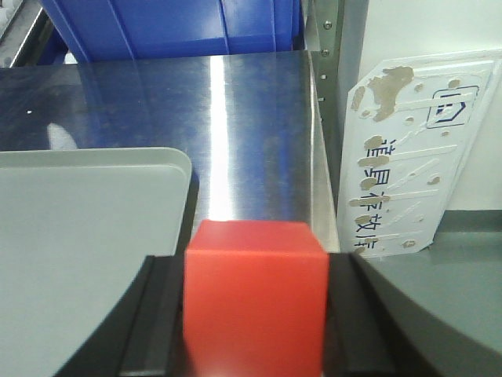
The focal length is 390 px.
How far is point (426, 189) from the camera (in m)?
0.99
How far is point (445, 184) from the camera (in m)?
0.99
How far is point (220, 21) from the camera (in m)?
0.51
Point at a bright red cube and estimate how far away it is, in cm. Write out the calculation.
Position in the image: (256, 287)
Edges: (184, 298), (327, 299)
Size in the image = √((327 − 184)² + (299 − 298)²) = 143 px
Actual size ≈ 3.3 cm
Distance = focal length × actual size ÷ size in the image = 390 × 3.3 ÷ 143 = 9.0 cm
